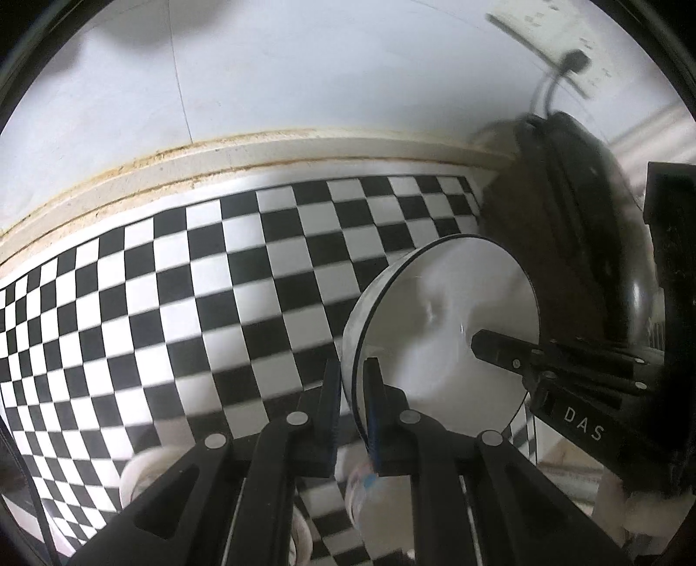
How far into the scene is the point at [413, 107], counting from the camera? around 24.2 centimetres
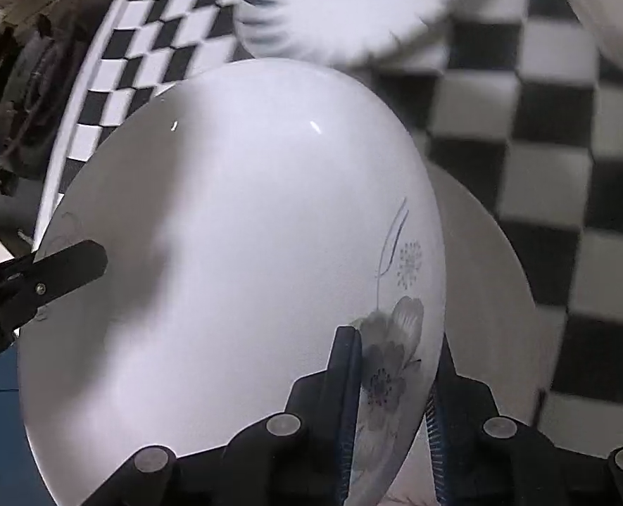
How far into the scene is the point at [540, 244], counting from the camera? around 18.0 centimetres
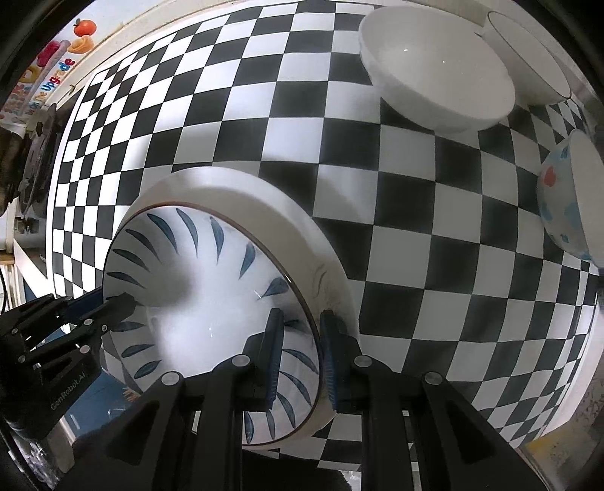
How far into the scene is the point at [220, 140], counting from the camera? around 15.4 centimetres
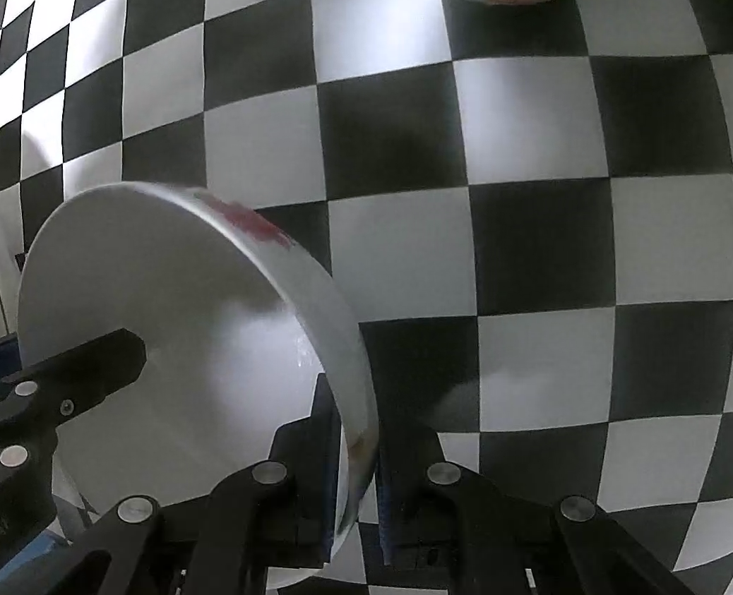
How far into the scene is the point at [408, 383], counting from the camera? around 14.6 centimetres
